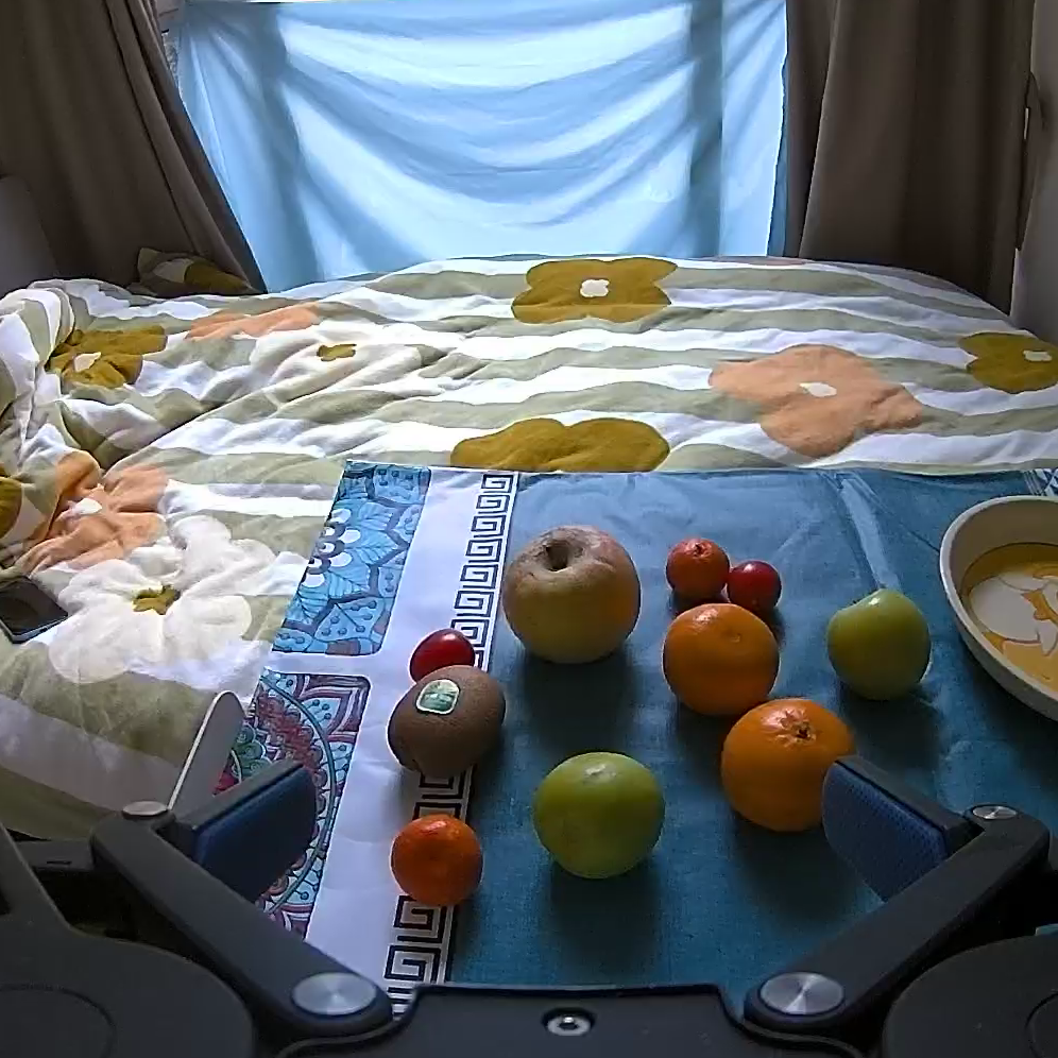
The green fruit at pixel (596,802) has a width of 5.3 cm.
As for the green fruit at pixel (596,802) and the green sticker, the farther away is the green sticker.
Measured from the camera, the orange at pixel (780,749) is 32.1 cm away.
